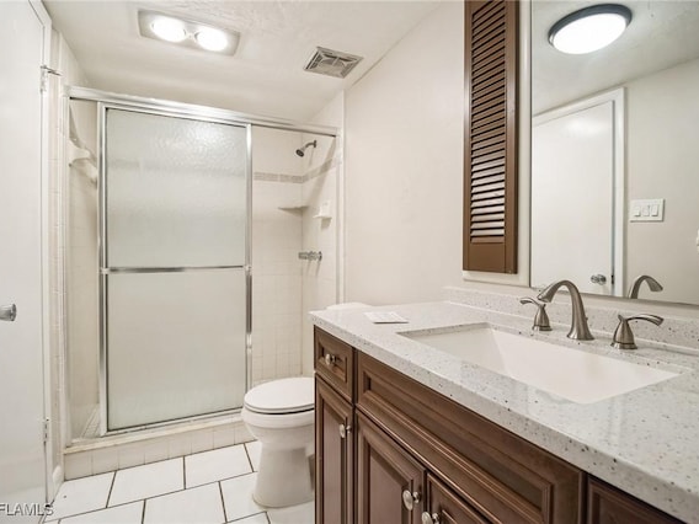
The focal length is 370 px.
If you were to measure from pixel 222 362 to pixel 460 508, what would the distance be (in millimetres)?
1962

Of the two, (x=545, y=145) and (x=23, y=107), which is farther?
(x=23, y=107)

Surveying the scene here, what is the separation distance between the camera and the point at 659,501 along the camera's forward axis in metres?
0.37

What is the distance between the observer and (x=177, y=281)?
7.26 feet

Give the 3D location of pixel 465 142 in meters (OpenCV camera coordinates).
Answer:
(0.47, -0.49, 1.47)

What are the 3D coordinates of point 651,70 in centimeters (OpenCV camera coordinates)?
(79, -50, 93)

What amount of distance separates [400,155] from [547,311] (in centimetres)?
112

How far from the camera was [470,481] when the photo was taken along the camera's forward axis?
658mm

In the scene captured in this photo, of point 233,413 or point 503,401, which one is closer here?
point 503,401

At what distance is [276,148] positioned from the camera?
3.30 meters

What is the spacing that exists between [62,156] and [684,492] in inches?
96.7

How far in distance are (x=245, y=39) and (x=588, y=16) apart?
1.61 metres

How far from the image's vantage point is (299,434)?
1.72 meters

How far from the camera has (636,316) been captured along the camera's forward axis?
0.86 m

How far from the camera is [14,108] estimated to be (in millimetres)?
1379

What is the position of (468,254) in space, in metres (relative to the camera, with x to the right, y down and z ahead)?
(0.48, -0.03, 1.47)

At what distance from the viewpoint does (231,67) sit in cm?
228

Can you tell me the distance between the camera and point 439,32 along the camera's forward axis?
5.44 feet

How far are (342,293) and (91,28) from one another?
2007mm

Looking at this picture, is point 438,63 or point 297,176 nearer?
point 438,63

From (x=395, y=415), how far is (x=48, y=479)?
1.81 meters

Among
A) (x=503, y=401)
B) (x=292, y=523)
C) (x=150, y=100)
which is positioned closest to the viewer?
(x=503, y=401)

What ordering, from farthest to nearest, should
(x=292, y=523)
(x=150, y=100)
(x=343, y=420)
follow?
(x=150, y=100) > (x=292, y=523) > (x=343, y=420)
